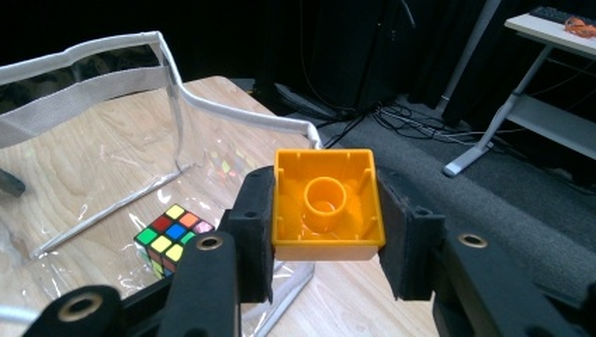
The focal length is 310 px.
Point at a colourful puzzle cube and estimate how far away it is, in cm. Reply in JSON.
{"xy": [160, 242], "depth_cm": 29.5}
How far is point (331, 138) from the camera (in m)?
1.69
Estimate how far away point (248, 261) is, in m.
0.07
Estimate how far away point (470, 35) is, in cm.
181.4
